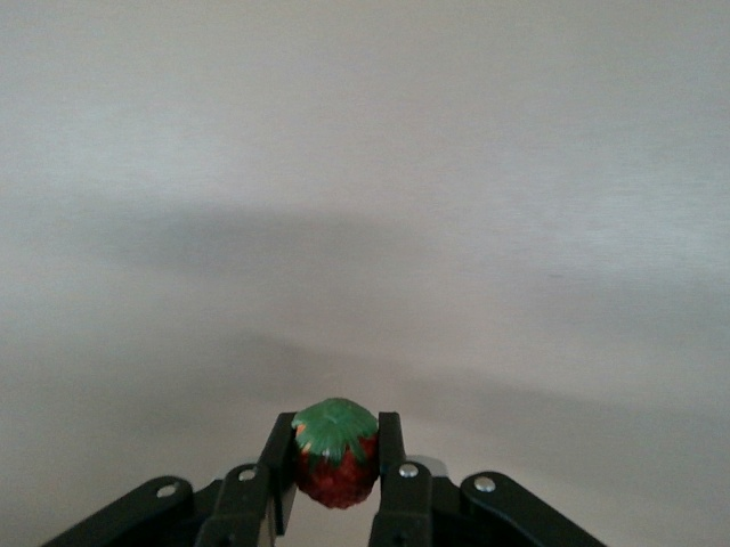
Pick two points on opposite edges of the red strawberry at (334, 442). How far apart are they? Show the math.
True size ≈ 3.4 cm
Edges: (334, 398), (336, 507)
Size in pixels = sqrt((336 - 334)^2 + (507 - 398)^2) = 109 px
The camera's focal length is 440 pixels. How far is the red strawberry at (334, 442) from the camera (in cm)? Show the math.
Depth = focal length * true size / size in pixels = 440 * 3.4 / 109 = 13.7 cm
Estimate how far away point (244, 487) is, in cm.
11.1
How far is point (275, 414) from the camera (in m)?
0.24
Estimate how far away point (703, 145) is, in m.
0.20
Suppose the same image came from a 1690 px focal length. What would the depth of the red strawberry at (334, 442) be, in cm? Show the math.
Depth = focal length * true size / size in pixels = 1690 * 3.4 / 109 = 52.7 cm
